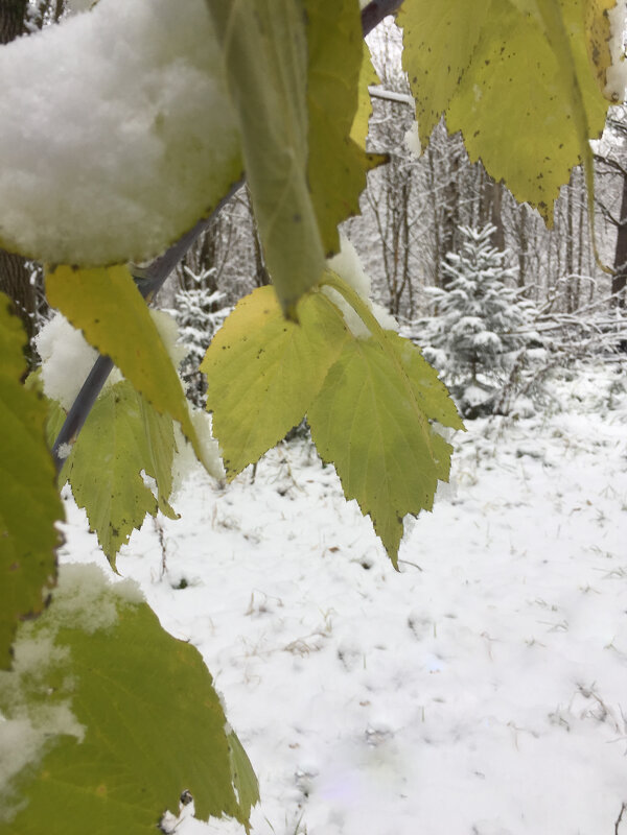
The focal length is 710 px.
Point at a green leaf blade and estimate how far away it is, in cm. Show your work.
Location: (123, 335)
Opposite edges: (67, 266), (203, 456)
Size in pixels = sqrt((203 - 67)**2 + (456 - 266)**2) = 234 px
True size ~ 7.5 cm
Depth = focal length * true size / size in pixels = 710 * 7.5 / 234 = 22.8 cm
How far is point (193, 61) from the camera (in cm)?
22.0
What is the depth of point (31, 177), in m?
0.215
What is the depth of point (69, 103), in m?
0.221
